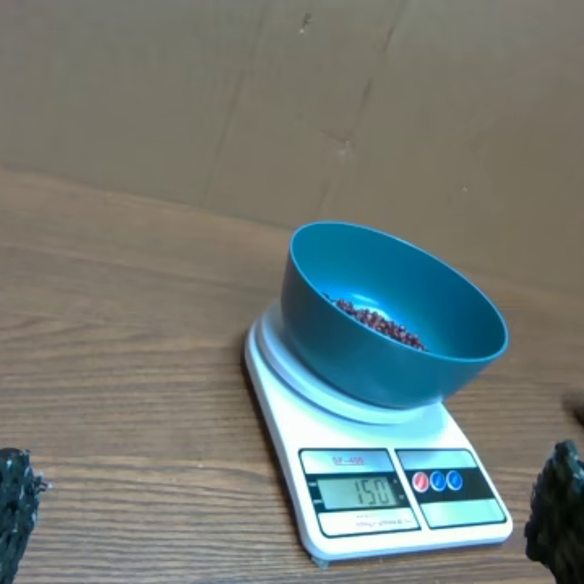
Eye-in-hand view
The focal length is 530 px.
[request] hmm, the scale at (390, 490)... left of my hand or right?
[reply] right
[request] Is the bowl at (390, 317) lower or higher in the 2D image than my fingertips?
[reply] Higher
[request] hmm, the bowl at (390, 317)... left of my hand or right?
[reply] right
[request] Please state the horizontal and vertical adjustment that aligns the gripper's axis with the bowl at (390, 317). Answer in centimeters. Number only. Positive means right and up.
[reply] (8.2, -14.5)
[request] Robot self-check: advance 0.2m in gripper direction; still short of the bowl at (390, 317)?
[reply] Yes
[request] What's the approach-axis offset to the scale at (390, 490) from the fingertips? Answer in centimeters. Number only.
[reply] 16.7
